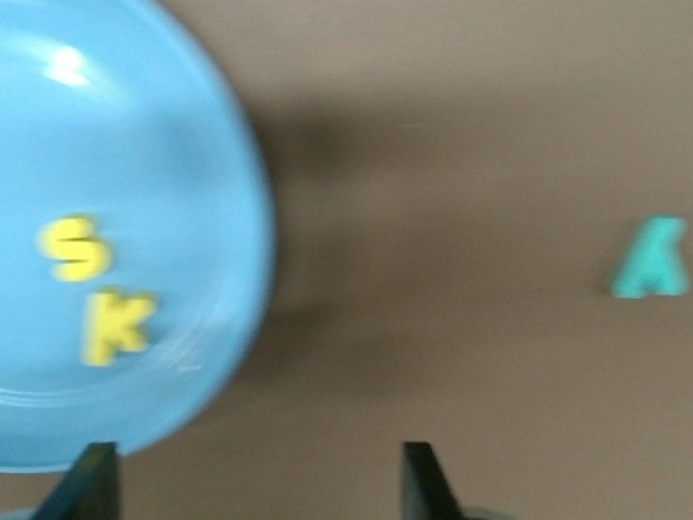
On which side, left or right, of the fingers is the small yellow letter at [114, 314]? Left.
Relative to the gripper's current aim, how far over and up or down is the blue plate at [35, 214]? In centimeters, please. 8.7 centimetres to the left, then 6.5 centimetres up.
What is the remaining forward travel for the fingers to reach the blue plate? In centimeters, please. Around 6.5 centimetres.
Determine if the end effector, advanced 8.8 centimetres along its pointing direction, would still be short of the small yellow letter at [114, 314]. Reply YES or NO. NO.
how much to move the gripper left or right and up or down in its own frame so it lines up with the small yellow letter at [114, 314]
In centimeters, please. 6.0 centimetres to the left, then 2.6 centimetres up.
